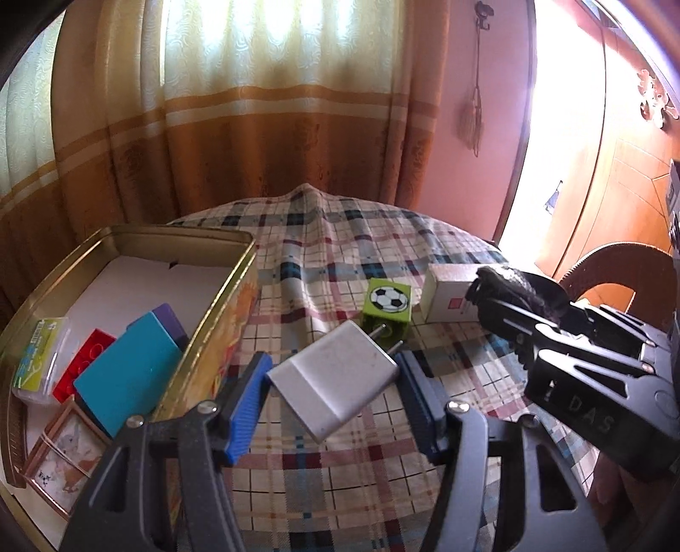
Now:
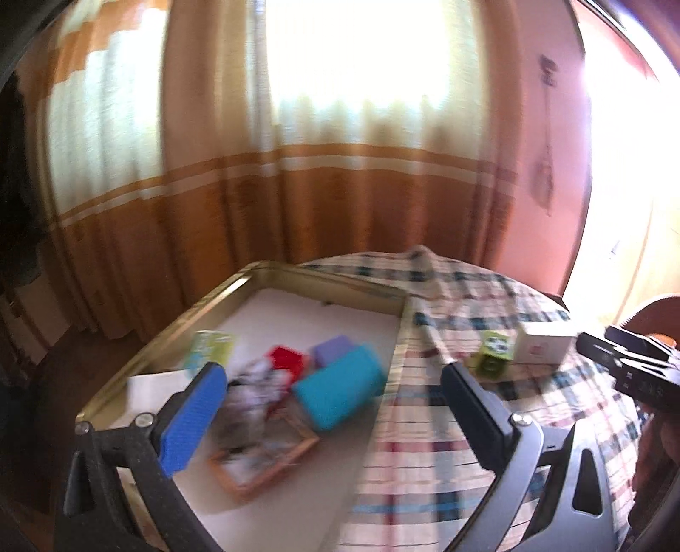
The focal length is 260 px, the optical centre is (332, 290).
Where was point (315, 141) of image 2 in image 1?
[202, 92]
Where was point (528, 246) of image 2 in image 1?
[454, 188]
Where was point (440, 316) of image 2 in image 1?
[318, 264]
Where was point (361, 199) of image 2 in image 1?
[251, 146]
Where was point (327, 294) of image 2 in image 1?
[174, 253]
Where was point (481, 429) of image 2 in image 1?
on the gripper
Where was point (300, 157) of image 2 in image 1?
[185, 110]
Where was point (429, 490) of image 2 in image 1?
[280, 527]
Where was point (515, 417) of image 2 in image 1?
on the gripper
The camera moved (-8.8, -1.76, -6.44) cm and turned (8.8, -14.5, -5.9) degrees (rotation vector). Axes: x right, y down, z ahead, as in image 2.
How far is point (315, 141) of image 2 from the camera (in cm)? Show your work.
In image 1: (202, 92)
Lens distortion: too large to triangulate
Depth ~ 57.6 cm
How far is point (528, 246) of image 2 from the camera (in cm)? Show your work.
In image 1: (454, 188)
Lens distortion: too large to triangulate
Depth ~ 72.0 cm
